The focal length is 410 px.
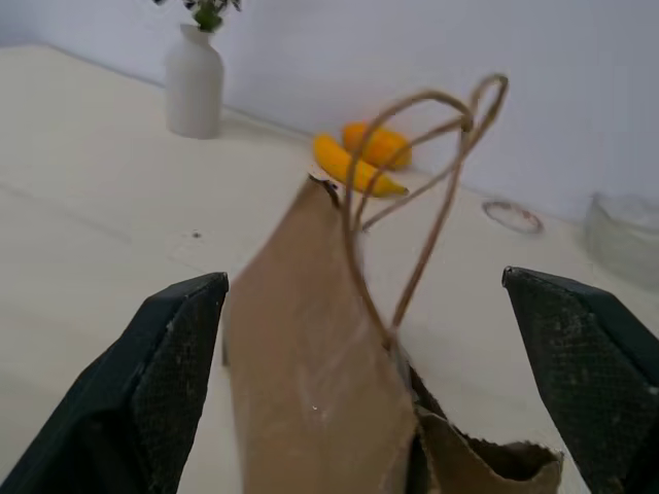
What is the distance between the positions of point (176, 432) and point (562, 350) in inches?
2.94

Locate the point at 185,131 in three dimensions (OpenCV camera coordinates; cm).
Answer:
(-19.8, -16.6, 57.9)

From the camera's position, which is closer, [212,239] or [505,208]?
[212,239]

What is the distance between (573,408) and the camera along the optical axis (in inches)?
2.99

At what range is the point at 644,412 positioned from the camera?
0.208 ft

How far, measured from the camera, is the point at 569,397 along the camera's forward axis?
0.077 m

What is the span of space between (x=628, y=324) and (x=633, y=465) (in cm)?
2.2

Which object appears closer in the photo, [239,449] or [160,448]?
[160,448]

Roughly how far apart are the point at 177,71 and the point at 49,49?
1.416 ft

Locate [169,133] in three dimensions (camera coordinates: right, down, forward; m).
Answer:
(-0.221, -0.163, 0.578)

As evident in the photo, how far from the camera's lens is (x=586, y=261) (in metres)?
0.558

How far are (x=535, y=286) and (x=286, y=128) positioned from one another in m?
0.656

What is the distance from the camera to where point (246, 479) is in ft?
0.699

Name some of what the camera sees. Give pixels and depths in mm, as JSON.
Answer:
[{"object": "bag", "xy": [320, 372], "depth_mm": 172}]

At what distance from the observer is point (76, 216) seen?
0.375 metres

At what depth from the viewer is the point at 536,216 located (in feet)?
2.136

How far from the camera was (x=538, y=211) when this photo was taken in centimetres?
66.1

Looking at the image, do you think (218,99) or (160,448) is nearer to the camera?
(160,448)
